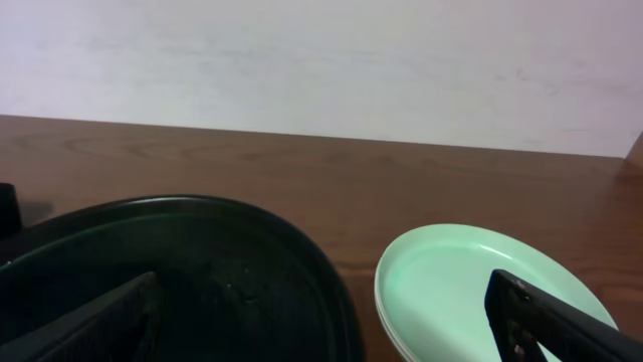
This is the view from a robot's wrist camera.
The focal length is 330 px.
Q1. In gripper-forward terms, how far away is the black tray at column 201, row 262 from the tips? Round it.
A1. Approx. 19 centimetres.

Q2. can u tell if the black tray at column 201, row 262 is left or right of gripper
A2. left

Q3. left shift needed to align gripper with the pale-mint plates at column 472, row 282?
A3. no

Q4. How far past the fingertips, in the pointing direction, is the pale-mint plates at column 472, row 282? Round it.
A4. 17 centimetres along the approach axis.

